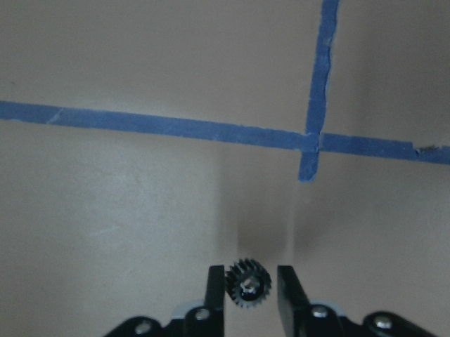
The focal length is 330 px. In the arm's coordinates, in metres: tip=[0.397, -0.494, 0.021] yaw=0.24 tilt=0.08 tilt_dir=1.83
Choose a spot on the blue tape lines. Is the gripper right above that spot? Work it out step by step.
Blue tape lines: pixel (313, 140)
Where the gripper would land: (249, 280)
Gap right in the image ≈ 0.037 m
Gap up in the image ≈ 0.072 m
Image right, in the arm's axes = (cos(yaw), sin(yaw)) = (cos(0.24), sin(0.24)) = (0.971, 0.238)
Image up, in the arm's axes = (-sin(yaw), cos(yaw)) = (-0.238, 0.971)
Move = gap right * image right + gap up * image up = 0.037 * (0.971, 0.238) + 0.072 * (-0.238, 0.971) = (0.019, 0.079) m
Goal = tip + move = (0.397, -0.494) + (0.019, 0.079) = (0.416, -0.415) m
Length of the move = sqrt(0.019^2 + 0.079^2) = 0.081 m
Lined up (within 0.02 m)? 0.081 >= 0.02, so no
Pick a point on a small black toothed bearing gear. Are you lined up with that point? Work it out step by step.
Small black toothed bearing gear: pixel (247, 284)
Where the gripper would land: (249, 280)
Gap right in the image ≈ 0.000 m
Gap up in the image ≈ -0.002 m
Image right, in the arm's axes = (cos(yaw), sin(yaw)) = (cos(0.24), sin(0.24)) = (0.971, 0.238)
Image up, in the arm's axes = (-sin(yaw), cos(yaw)) = (-0.238, 0.971)
Move = gap right * image right + gap up * image up = 0.000 * (0.971, 0.238) + (-0.002) * (-0.238, 0.971) = (0.000, -0.002) m
Goal = tip + move = (0.397, -0.494) + (0.000, -0.002) = (0.397, -0.496) m
Length of the move = sqrt(0.000^2 + (-0.002)^2) = 0.002 m
Lined up (within 0.02 m)? 0.002 < 0.02, so yes
